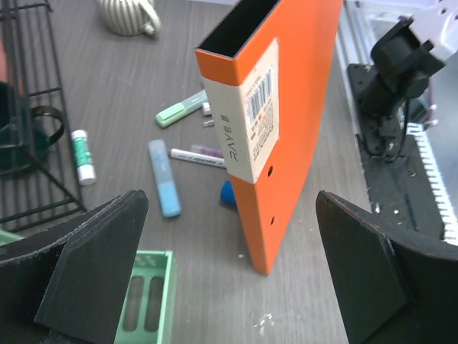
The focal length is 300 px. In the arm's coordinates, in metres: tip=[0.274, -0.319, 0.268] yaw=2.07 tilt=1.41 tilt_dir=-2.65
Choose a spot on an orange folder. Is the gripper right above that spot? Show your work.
Orange folder: at (265, 58)
Spot straight below the gripper: (219, 280)
Offset right in the image ≈ 0.016 m
Offset up in the image ≈ 0.060 m
Image right, in the arm's axes = (cos(yaw), sin(yaw)) = (cos(2.07), sin(2.07)) = (-0.479, 0.878)
Image up, in the arm's axes = (-sin(yaw), cos(yaw)) = (-0.878, -0.479)
Move = offset right × image right + offset up × image up = 0.016 × (-0.479, 0.878) + 0.060 × (-0.878, -0.479) = (-0.060, -0.015) m
Goal = tip + move = (0.274, -0.319) + (-0.060, -0.015) = (0.214, -0.334) m
Length of the move = √((-0.060)² + (-0.015)²) = 0.062 m
Lined up (within 0.02 m)? 0.062 ≥ 0.02, so no
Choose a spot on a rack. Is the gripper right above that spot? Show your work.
Rack: at (37, 194)
Spot straight below the gripper: (219, 280)
Offset right in the image ≈ -0.239 m
Offset up in the image ≈ 0.101 m
Image right, in the arm's axes = (cos(yaw), sin(yaw)) = (cos(2.07), sin(2.07)) = (-0.479, 0.878)
Image up, in the arm's axes = (-sin(yaw), cos(yaw)) = (-0.878, -0.479)
Move = offset right × image right + offset up × image up = -0.239 × (-0.479, 0.878) + 0.101 × (-0.878, -0.479) = (0.026, -0.258) m
Goal = tip + move = (0.274, -0.319) + (0.026, -0.258) = (0.300, -0.577) m
Length of the move = √(0.026² + (-0.258)²) = 0.259 m
Lined up (within 0.02 m)? 0.259 ≥ 0.02, so no
